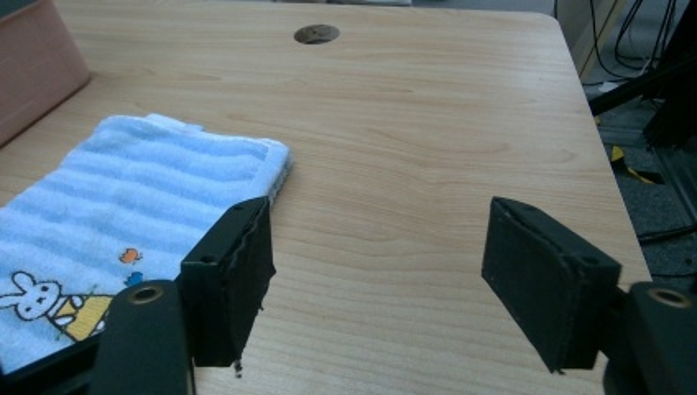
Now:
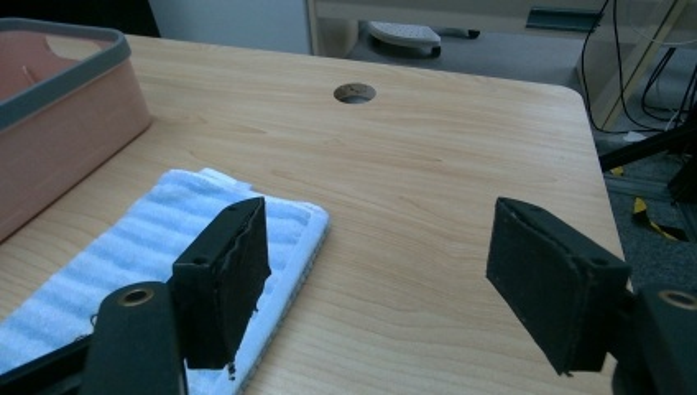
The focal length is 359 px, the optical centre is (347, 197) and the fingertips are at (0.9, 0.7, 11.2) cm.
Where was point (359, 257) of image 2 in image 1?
[326, 191]
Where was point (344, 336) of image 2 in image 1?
[312, 272]
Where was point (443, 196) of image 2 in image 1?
[416, 125]
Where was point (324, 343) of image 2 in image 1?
[290, 281]
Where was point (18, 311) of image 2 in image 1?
out of view
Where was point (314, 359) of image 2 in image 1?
[280, 299]
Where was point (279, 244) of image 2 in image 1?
[233, 182]
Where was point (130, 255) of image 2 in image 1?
[62, 208]
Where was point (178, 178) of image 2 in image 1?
[116, 124]
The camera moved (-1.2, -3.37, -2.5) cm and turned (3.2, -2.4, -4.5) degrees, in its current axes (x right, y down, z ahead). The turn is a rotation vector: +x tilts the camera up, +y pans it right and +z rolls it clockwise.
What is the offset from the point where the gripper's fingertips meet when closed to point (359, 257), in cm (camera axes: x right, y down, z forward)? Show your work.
Same point in image 1: (326, 191)
Lens distortion: small
Corrected for the turn = (326, 191) rotated by (-3.2, 2.4, 4.5) degrees = (341, 210)
Parallax in y = 210 − 257 = -47 px
Pixels from centre = 210 − 197 = 13 px
Depth = (focal length × move down − pixels from centre × move ahead) ÷ parallax = (359 × (-3.37) − 13 × (-2.5)) ÷ (-47) = (-1209.83 − (-32.5)) ÷ (-47) = -1177.33 ÷ (-47) = 25.0 cm
Right of the camera = (x − centre x) × depth ÷ focal length = (359 − 347) × 25.0 ÷ 359 = 0.8 cm
Down from the camera = (y − centre y) × depth ÷ focal length = (257 − 197) × 25.0 ÷ 359 = 4.2 cm
Offset = (right, down, depth) − fingertips = (0.8, 4.2, 25.0) − (0.9, 0.7, 11.2) = (-0.1, 3.5, 13.8) cm
Is that point where the fingertips would close? no
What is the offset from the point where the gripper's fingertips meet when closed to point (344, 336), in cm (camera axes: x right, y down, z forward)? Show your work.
Same point in image 1: (312, 272)
Lens distortion: small
Corrected for the turn = (312, 272) rotated by (-3.2, 2.4, 4.5) degrees = (320, 290)
Parallax in y = 290 − 336 = -46 px
Pixels from centre = 290 − 197 = 93 px
Depth = (focal length × move down − pixels from centre × move ahead) ÷ parallax = (359 × (-3.37) − 93 × (-2.5)) ÷ (-46) = (-1209.83 − (-232.5)) ÷ (-46) = -977.33 ÷ (-46) = 21.2 cm
Right of the camera = (x − centre x) × depth ÷ focal length = (344 − 347) × 21.2 ÷ 359 = -0.2 cm
Down from the camera = (y − centre y) × depth ÷ focal length = (336 − 197) × 21.2 ÷ 359 = 8.2 cm
Offset = (right, down, depth) − fingertips = (-0.2, 8.2, 21.2) − (0.9, 0.7, 11.2) = (-1.1, 7.5, 10.0) cm
Is that point where the fingertips would close? no
